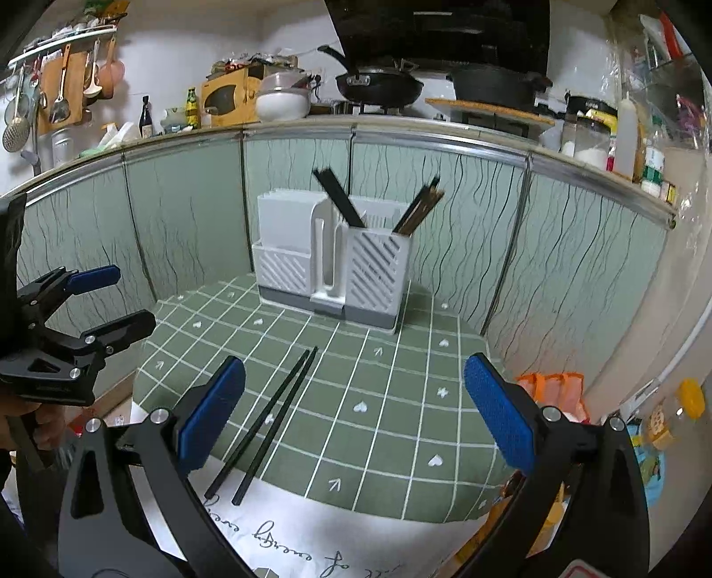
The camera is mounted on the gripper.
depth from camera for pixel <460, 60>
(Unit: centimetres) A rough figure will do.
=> Roughly 77 centimetres.
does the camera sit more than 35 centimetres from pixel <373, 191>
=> yes
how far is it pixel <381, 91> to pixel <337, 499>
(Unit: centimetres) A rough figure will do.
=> They're about 101 centimetres apart.
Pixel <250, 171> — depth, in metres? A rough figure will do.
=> Somewhere near 0.87 metres.
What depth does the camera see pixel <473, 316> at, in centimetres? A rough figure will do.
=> Maybe 70 centimetres.
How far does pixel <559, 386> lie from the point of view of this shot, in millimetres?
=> 525 millimetres or so.
